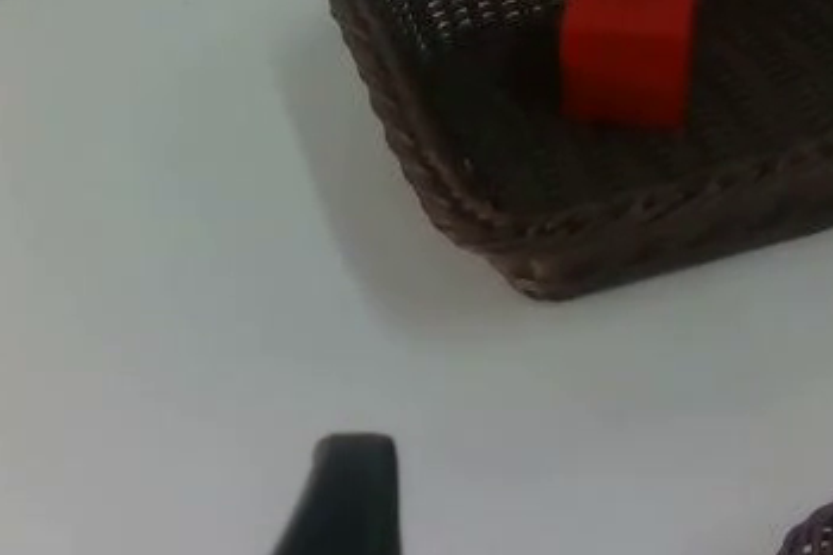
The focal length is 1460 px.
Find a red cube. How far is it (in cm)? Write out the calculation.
Position in the image: (629, 10)
Endpoints: (562, 35), (691, 44)
Apparent size = √((691 − 562)² + (44 − 35)²) = 129 px
True size ≈ 4.8 cm
Depth = focal length × true size / apparent size = 1460 × 4.8 / 129 = 54.3 cm
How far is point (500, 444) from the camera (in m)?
0.521
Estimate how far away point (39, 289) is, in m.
0.593
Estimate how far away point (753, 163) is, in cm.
50.6
